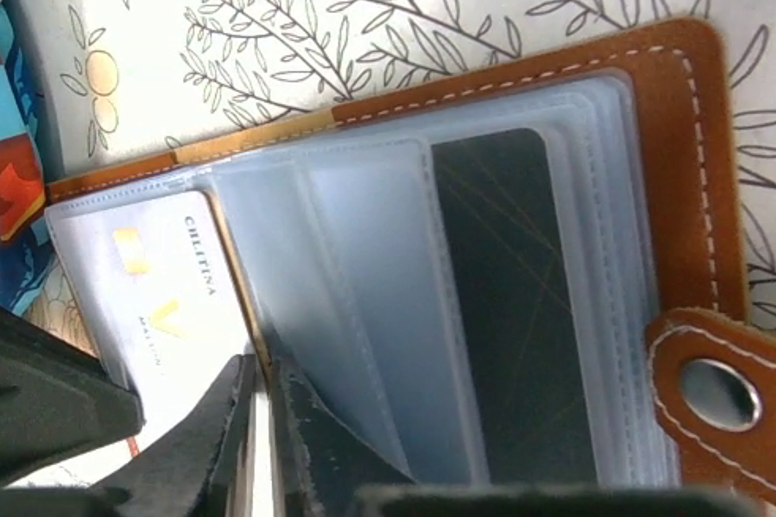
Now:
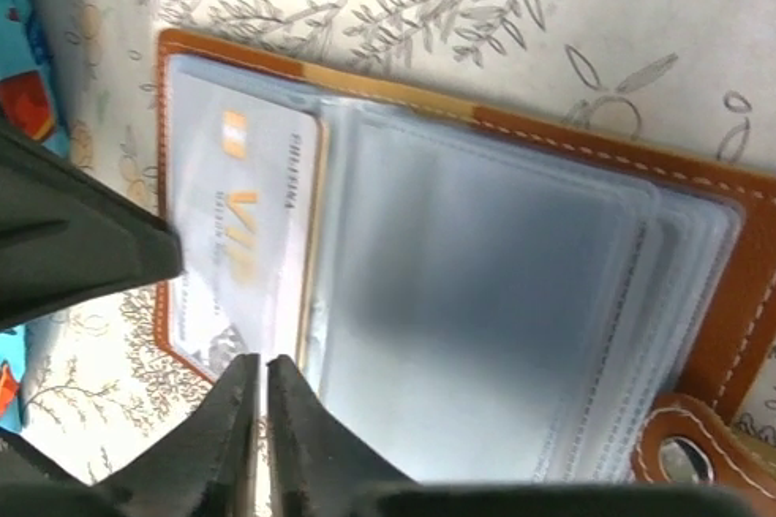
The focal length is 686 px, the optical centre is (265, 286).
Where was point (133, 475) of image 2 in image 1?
on the gripper
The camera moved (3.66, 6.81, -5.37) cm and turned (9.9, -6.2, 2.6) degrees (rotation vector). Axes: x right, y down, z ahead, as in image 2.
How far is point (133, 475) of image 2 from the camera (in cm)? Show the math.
In image 1: it moves with the camera, so can't triangulate
Estimated depth ≈ 8.2 cm
